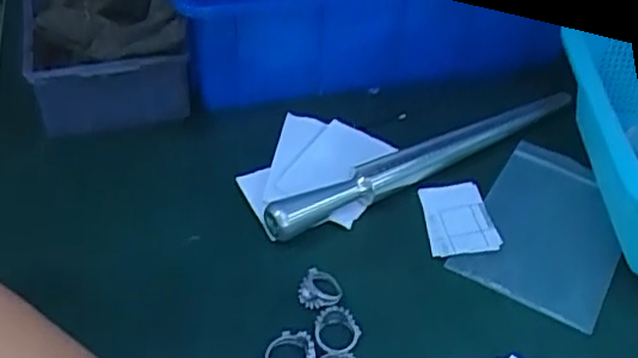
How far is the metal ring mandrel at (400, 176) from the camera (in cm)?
41.3
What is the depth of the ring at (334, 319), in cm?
33.0
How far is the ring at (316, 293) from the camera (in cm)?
34.5
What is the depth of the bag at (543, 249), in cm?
38.8
